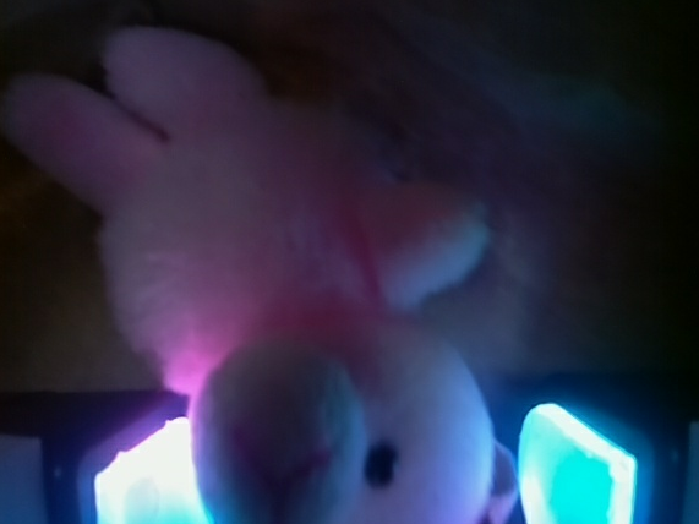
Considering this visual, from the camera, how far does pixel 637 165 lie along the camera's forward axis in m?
0.089

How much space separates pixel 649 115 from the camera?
8.9cm

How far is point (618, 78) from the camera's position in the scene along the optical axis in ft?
0.291

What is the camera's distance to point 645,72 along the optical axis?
0.289 feet

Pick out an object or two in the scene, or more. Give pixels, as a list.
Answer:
- small fluffy pink plush bunny [305, 339]

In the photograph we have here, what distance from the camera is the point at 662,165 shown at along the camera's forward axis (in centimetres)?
8.9

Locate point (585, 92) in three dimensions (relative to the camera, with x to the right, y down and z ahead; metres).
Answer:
(0.054, -0.039, 0.090)

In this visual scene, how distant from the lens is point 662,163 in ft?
0.292

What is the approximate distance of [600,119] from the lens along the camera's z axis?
0.294ft

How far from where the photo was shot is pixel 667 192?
89 mm
